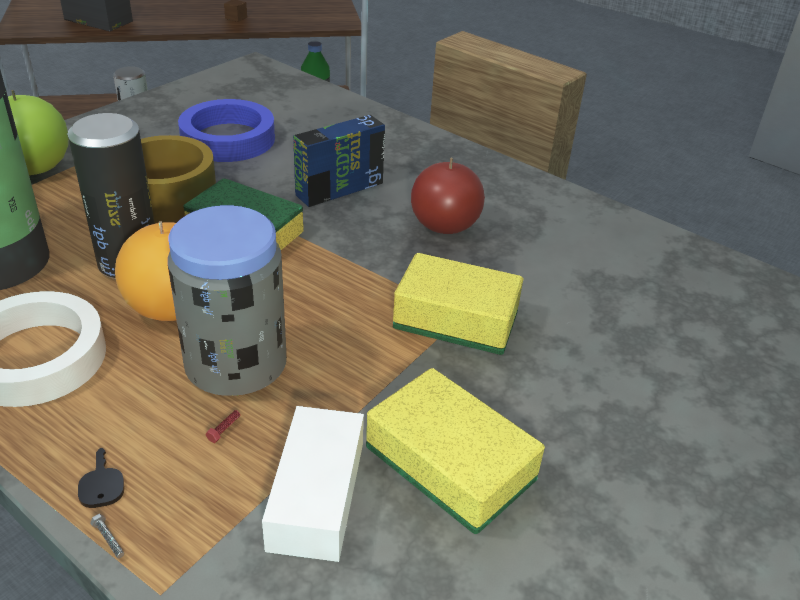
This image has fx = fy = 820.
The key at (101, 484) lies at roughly 52.8 cm from the camera.
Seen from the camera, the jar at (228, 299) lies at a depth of 53.8 cm.
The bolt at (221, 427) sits 56.7 cm from the camera.
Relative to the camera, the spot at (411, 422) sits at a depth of 54.1 cm.
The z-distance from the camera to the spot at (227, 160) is 86.7 cm.
